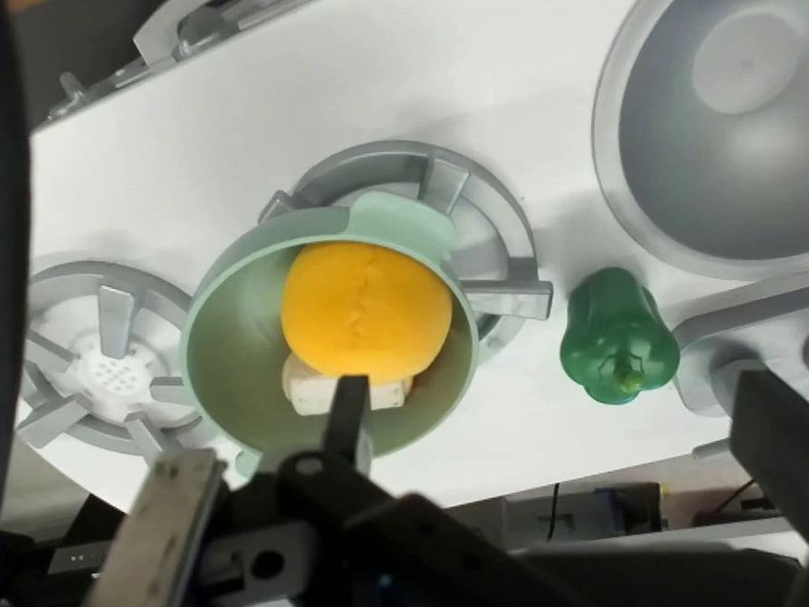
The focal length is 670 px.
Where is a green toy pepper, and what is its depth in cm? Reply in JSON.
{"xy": [619, 347], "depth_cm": 27.8}
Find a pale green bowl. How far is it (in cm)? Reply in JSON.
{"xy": [235, 349], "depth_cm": 28.1}
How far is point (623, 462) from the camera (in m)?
0.390
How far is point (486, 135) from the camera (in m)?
0.282
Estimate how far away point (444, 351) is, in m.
0.283
